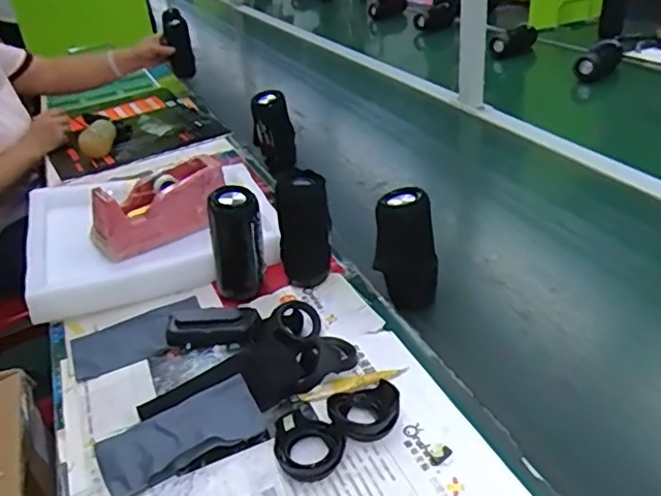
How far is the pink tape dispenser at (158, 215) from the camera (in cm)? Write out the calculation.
Edges: (92, 223), (225, 182)
True size across the view ≈ 20.8 cm
Size in pixels = sqrt((225 - 92)^2 + (223 - 182)^2) = 139 px
Focal length ≈ 590 px
Distance = focal length * true size / size in pixels = 590 * 20.8 / 139 = 88.3 cm
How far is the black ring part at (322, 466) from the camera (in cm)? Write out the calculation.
Edges: (300, 408), (300, 482)
True size across the view ≈ 6.8 cm
Size in pixels = 482 - 408 = 74 px
Distance = focal length * true size / size in pixels = 590 * 6.8 / 74 = 54.2 cm
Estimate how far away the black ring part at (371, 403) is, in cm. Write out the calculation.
Edges: (327, 411), (400, 411)
True size across the view ≈ 7.1 cm
Size in pixels = 400 - 327 = 73 px
Distance = focal length * true size / size in pixels = 590 * 7.1 / 73 = 57.4 cm
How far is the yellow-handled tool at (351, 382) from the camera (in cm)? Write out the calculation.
Edges: (296, 397), (408, 369)
True size across the view ≈ 12.3 cm
Size in pixels = sqrt((408 - 296)^2 + (397 - 369)^2) = 115 px
Distance = focal length * true size / size in pixels = 590 * 12.3 / 115 = 63.1 cm
